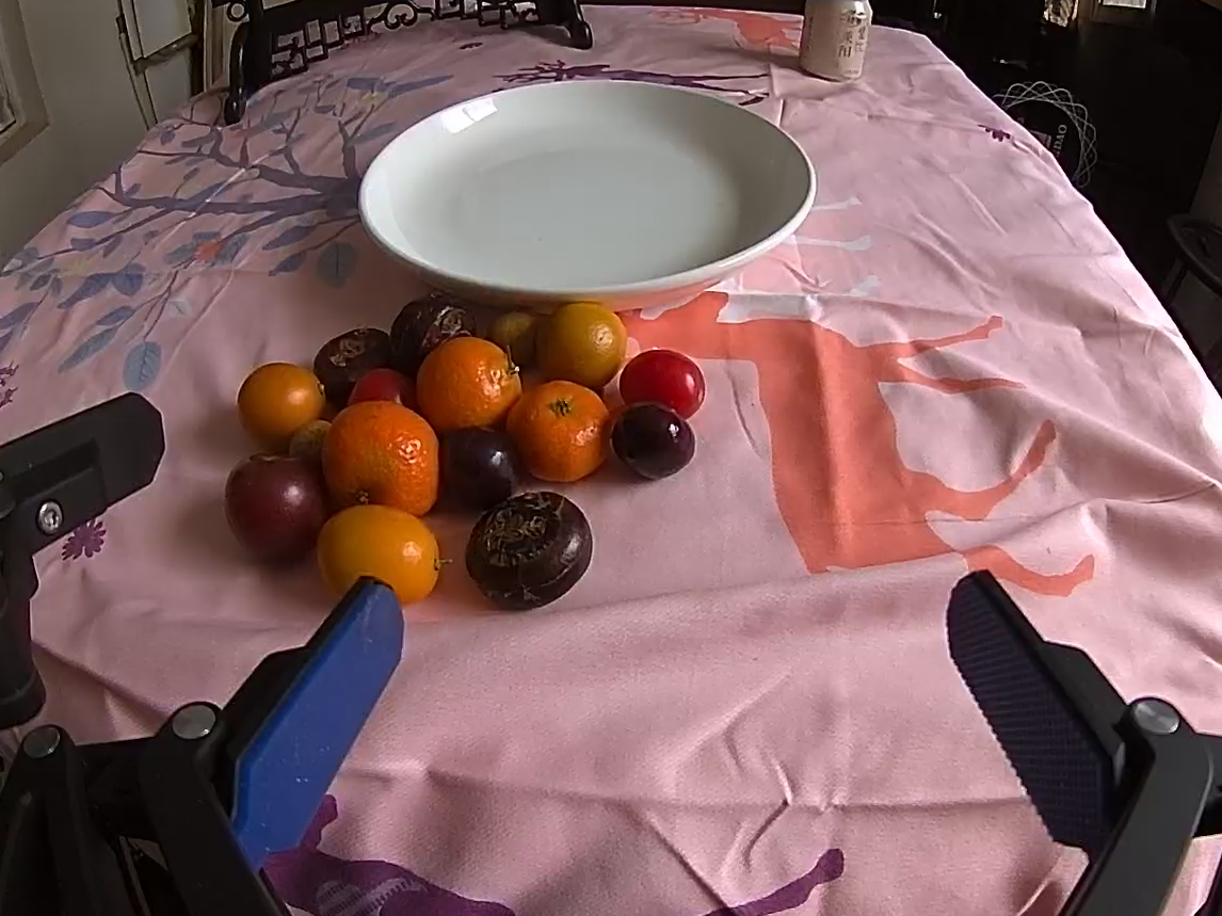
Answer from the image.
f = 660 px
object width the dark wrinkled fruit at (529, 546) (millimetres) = 41
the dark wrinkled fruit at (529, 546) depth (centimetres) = 19.5
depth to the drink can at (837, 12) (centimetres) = 52.3
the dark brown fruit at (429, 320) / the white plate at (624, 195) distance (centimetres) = 16.7
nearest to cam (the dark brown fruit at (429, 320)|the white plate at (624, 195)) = dark brown fruit
